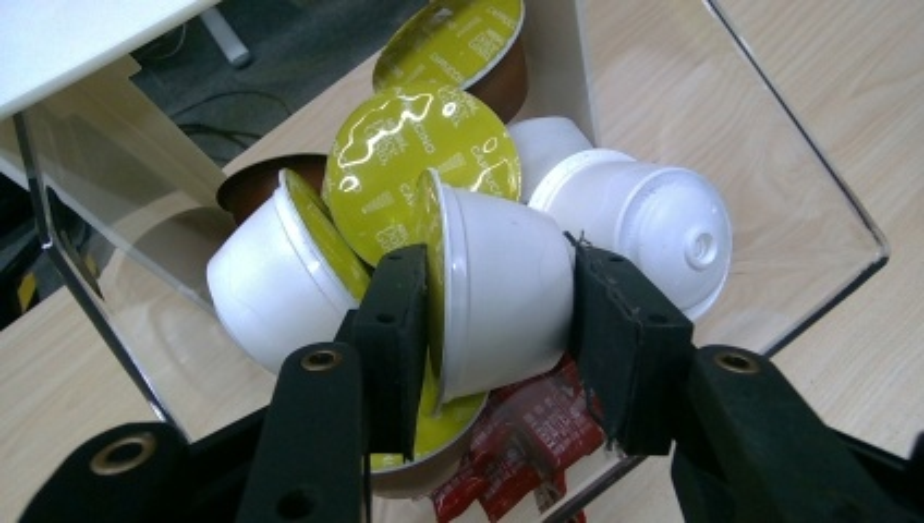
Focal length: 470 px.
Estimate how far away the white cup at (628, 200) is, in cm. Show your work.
Actual size ~ 4.8 cm
Edge pixels: (567, 158), (726, 269)
Size in the image = sqrt((726 - 567)**2 + (269 - 158)**2) = 194 px
Depth = focal length * actual size / size in the image = 470 * 4.8 / 194 = 11.6 cm
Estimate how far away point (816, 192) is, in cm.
30.8
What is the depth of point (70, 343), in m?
0.38
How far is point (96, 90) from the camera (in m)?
0.14
